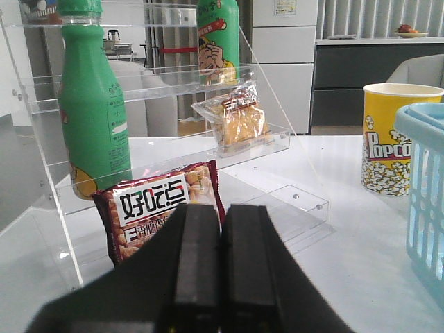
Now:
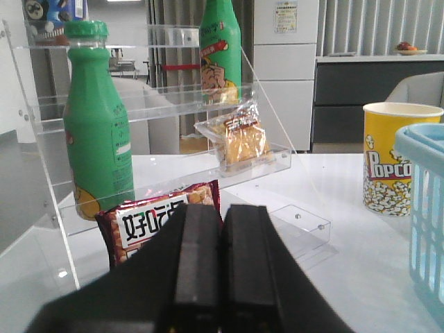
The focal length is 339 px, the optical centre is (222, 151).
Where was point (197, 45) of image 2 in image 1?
[194, 24]
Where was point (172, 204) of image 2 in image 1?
[170, 183]
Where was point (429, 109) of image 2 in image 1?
[430, 90]
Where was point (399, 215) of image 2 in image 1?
[397, 195]
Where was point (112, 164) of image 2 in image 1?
[108, 143]
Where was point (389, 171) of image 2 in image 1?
[388, 152]
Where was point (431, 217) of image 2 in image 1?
[430, 196]
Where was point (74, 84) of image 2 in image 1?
[68, 62]
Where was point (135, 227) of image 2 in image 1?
[133, 206]
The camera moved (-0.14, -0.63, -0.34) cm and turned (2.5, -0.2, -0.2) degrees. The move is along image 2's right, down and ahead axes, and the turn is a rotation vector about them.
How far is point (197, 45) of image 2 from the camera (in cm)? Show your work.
In image 1: (194, 24)
Lens distortion: small
Without the rotation = (194, 24) rotated by (-2.5, 0.2, 0.2) degrees = (196, 41)
Disparity in y = 41 - 45 = -4 px, too small to triangulate
Depth ~ 54.9 cm
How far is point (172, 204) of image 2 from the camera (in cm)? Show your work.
In image 1: (170, 183)
Lens distortion: small
Without the rotation = (170, 183) rotated by (-2.5, 0.2, 0.2) degrees = (171, 198)
Disparity in y = 198 - 204 = -6 px, too small to triangulate
Depth ~ 36.8 cm
